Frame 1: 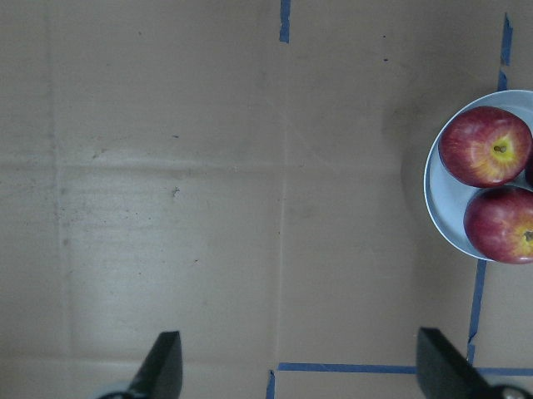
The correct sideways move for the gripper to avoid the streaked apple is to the left.
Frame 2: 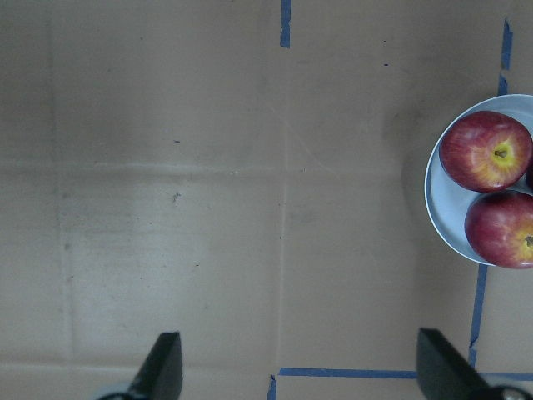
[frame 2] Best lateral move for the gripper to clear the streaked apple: left.
